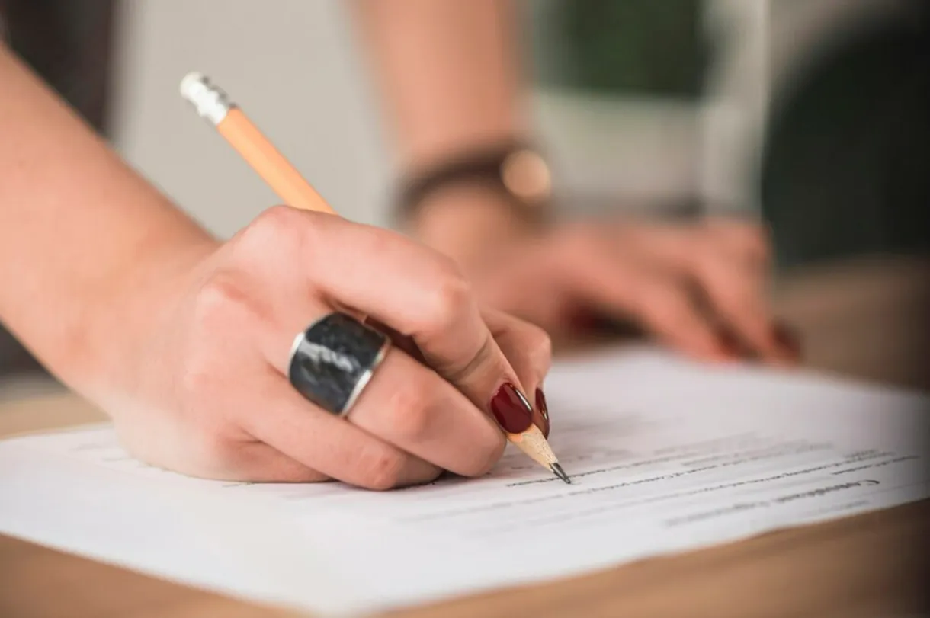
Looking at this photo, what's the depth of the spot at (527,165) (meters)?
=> 0.698 m
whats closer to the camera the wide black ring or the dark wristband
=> the wide black ring
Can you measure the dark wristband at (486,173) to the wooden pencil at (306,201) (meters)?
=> 0.318 m
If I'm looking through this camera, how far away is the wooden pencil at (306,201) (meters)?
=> 0.381 m
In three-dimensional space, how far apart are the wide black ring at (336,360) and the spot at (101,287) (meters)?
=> 0.085 m
